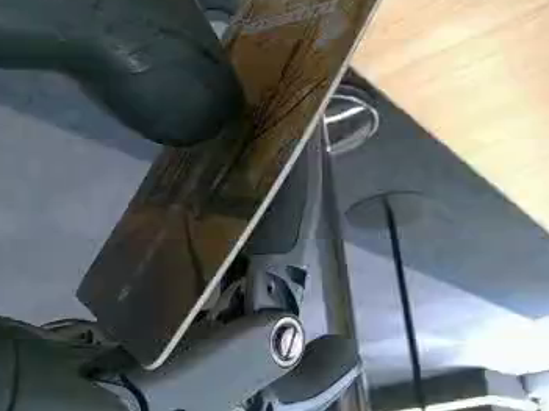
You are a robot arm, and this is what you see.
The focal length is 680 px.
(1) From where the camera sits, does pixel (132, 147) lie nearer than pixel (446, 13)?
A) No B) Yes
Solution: A
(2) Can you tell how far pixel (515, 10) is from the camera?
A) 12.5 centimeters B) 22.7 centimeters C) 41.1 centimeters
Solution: B
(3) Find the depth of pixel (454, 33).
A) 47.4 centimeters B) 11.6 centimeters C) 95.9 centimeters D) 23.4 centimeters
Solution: D
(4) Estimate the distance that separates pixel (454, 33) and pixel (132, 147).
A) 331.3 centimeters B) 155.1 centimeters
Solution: B
